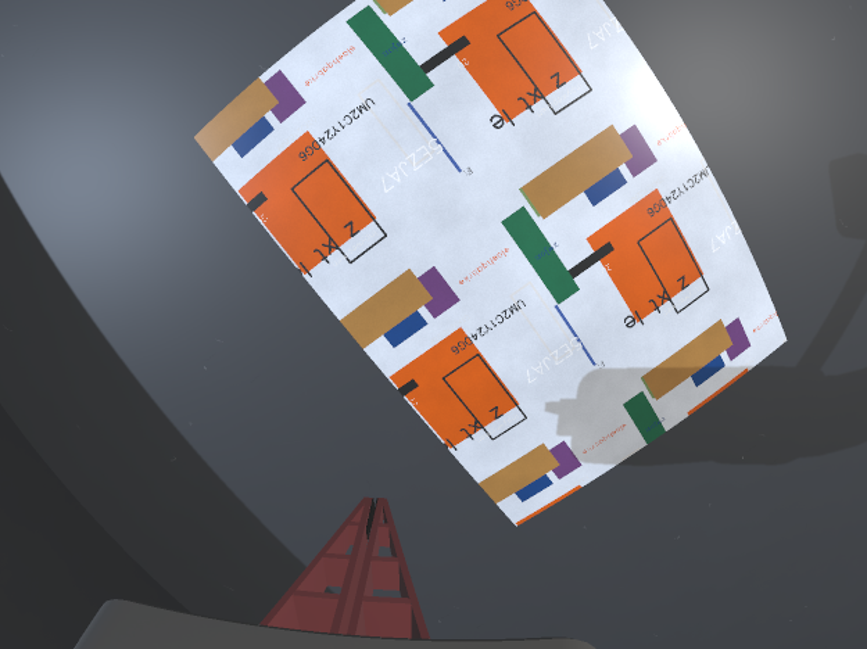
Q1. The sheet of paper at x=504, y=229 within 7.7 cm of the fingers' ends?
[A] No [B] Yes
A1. A

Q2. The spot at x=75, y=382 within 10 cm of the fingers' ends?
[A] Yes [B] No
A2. B

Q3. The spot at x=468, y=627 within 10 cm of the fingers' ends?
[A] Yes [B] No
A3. B

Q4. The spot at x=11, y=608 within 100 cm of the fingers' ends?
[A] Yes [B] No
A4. A

